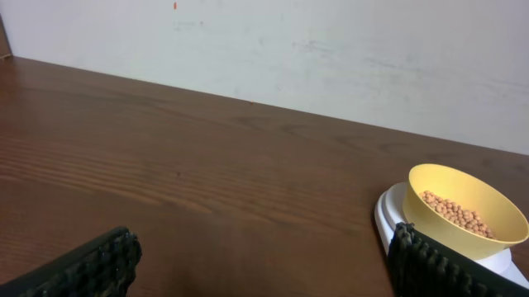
- What is the full left/right, up/down, forward/back move of the jaws toward the scale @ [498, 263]?
[A] right 243 mm / up 158 mm / forward 127 mm
[B] left 243 mm / down 158 mm / forward 127 mm
[C] right 243 mm / down 158 mm / forward 127 mm
[D] left 243 mm / up 158 mm / forward 127 mm
- C
